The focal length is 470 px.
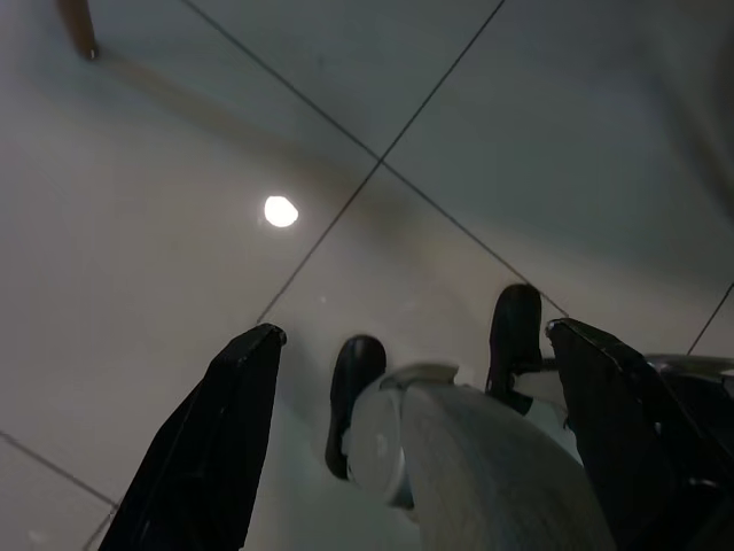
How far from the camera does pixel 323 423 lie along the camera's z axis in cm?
60.9

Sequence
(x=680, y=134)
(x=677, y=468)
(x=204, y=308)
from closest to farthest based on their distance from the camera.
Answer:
(x=677, y=468) < (x=204, y=308) < (x=680, y=134)

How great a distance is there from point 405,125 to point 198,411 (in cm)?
61.6

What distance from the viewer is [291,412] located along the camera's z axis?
60.2 cm

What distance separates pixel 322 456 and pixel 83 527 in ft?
0.954

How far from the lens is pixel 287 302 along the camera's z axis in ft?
1.992

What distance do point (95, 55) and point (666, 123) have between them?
0.915m

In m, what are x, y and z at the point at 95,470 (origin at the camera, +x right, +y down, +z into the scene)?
(-0.330, 0.236, 0.563)

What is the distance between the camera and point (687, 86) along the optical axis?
0.870 metres

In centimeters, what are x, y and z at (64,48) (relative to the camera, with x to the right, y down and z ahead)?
(-36.2, -26.5, 55.6)

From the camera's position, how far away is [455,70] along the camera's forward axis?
0.666 meters

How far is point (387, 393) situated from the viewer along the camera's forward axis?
309mm

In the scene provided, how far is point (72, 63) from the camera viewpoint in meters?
0.557

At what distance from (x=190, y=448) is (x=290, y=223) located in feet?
1.817

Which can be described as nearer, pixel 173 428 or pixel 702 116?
pixel 173 428

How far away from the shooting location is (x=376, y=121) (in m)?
0.638

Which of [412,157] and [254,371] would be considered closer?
[254,371]

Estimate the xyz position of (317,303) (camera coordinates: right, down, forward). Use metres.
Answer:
(-0.070, 0.040, 0.614)

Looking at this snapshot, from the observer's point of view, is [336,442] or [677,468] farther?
[336,442]

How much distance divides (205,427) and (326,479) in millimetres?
583

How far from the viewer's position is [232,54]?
60.1cm

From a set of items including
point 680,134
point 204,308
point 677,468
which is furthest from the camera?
point 680,134

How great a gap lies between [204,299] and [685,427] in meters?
0.576
